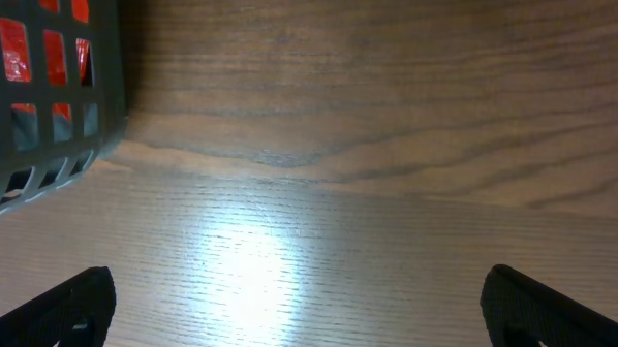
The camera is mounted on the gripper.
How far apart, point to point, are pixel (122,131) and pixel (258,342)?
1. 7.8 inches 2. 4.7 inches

1

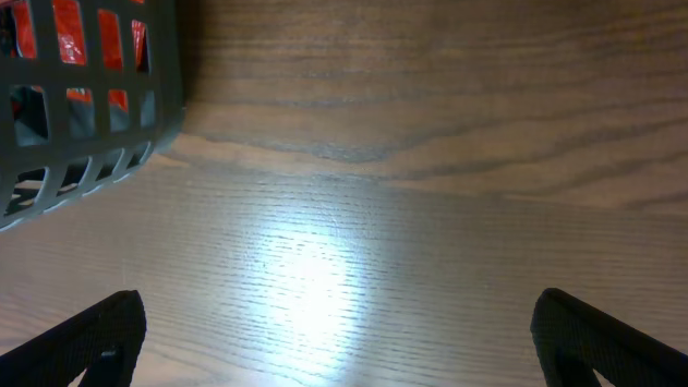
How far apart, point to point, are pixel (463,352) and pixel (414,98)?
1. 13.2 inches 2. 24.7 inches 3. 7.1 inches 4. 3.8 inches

3

